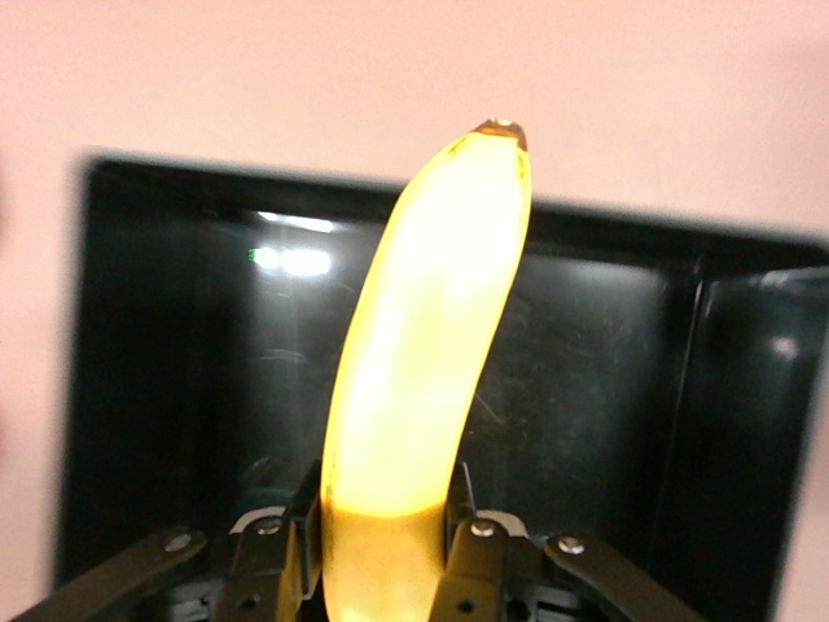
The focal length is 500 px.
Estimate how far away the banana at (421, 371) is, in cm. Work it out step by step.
Real span ≈ 3.5 cm
Edge pixels: (344, 352), (476, 385)
Apparent span = √((476 − 344)² + (385 − 352)²) = 136 px
Distance from the camera = focal length × real span ÷ apparent span = 500 × 3.5 ÷ 136 = 12.9 cm
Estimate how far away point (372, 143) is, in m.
0.30
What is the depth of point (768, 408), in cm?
23.5
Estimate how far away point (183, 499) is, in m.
0.33
